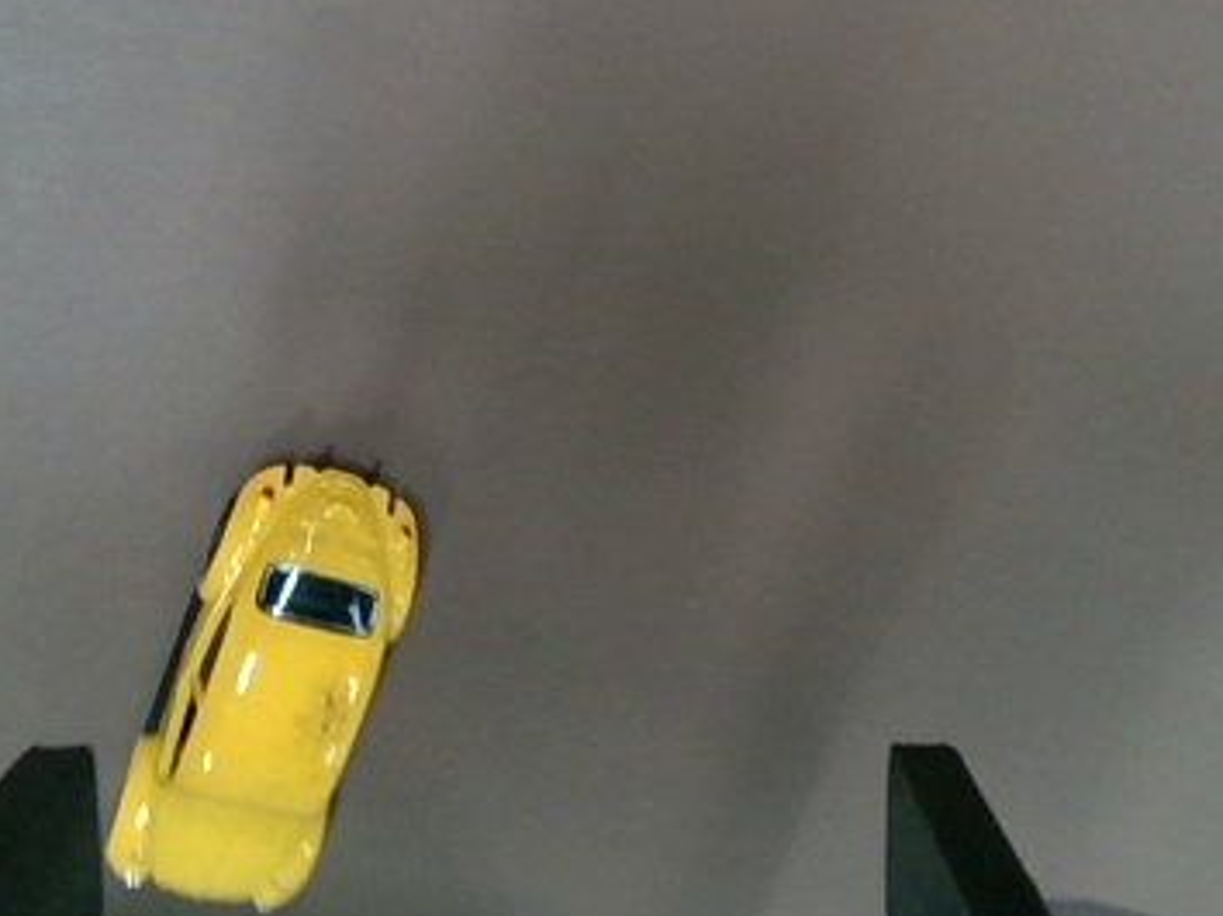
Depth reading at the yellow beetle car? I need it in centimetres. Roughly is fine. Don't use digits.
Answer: Twenty-nine centimetres
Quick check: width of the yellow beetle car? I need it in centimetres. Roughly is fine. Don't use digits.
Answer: Five centimetres
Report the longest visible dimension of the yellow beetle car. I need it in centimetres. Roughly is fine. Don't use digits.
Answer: Ten centimetres
